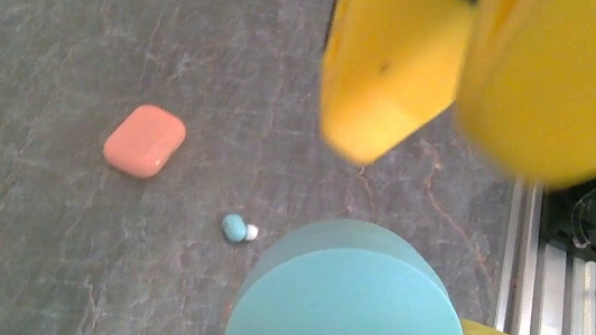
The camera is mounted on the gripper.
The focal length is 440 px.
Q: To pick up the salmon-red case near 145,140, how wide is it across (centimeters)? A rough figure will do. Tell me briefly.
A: In reality, the salmon-red case near 145,140 is 6 centimeters wide.
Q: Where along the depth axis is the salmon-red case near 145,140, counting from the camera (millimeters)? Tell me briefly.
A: The distance from the camera to the salmon-red case near 145,140 is 336 millimeters.
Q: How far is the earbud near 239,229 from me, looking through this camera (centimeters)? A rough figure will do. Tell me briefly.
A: The camera is separated from the earbud near 239,229 by 33 centimeters.
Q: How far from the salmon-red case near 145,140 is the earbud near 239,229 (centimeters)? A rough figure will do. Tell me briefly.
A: As the crow flies, the earbud near 239,229 to the salmon-red case near 145,140 is 10 centimeters.
